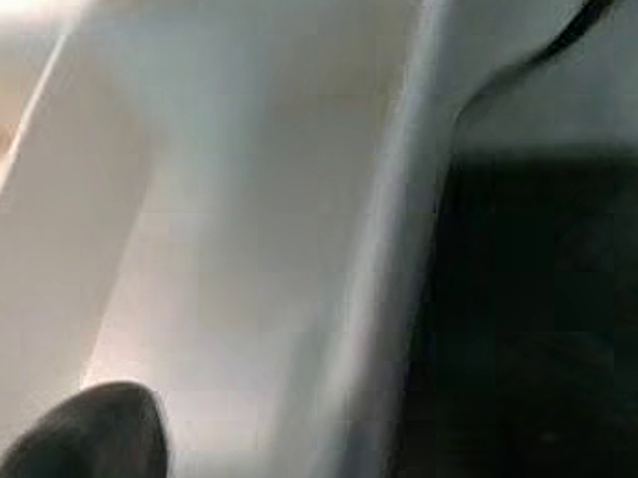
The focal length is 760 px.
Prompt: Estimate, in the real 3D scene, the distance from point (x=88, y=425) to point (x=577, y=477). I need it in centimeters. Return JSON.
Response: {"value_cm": 5.1}

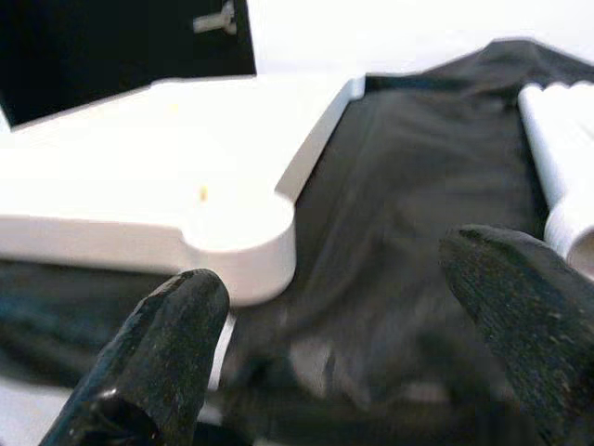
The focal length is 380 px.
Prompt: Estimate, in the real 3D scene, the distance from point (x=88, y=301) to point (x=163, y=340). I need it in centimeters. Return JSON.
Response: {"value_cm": 17.0}

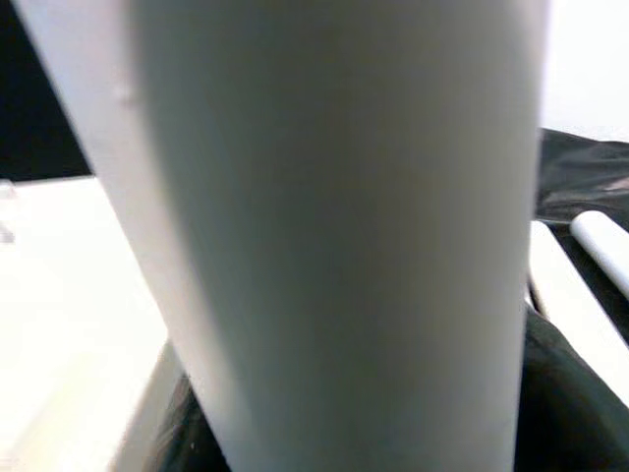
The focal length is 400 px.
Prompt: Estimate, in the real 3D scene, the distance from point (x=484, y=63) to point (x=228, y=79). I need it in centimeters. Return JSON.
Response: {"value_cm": 2.7}

